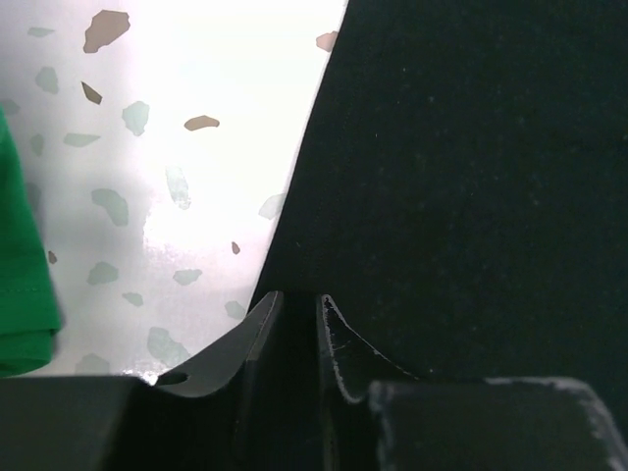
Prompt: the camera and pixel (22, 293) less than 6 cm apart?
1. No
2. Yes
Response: 1.

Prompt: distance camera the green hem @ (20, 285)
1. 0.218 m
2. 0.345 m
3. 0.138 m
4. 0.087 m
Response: 3.

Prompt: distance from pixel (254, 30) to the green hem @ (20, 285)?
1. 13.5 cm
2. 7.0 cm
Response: 1.

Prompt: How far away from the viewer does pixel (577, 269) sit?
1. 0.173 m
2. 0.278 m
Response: 1.

